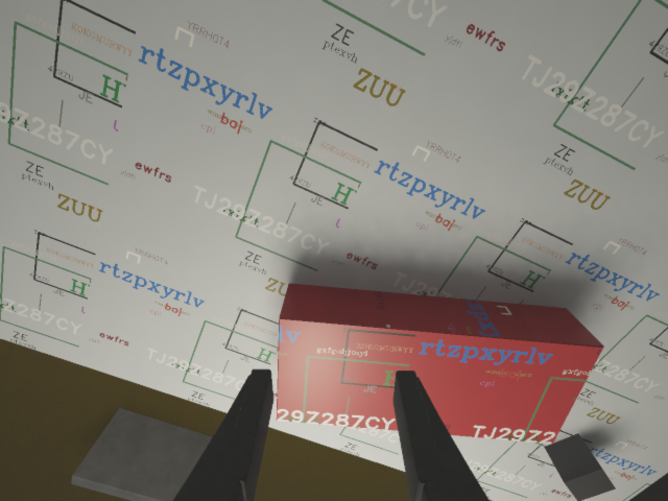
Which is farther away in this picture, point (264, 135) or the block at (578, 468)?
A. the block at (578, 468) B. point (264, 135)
A
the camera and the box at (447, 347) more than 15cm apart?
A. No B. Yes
B
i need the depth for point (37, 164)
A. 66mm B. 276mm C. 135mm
B
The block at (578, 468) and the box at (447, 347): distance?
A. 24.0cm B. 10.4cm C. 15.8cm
A
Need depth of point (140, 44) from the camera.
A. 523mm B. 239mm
B
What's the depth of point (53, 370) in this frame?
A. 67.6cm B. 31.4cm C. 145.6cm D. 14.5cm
C
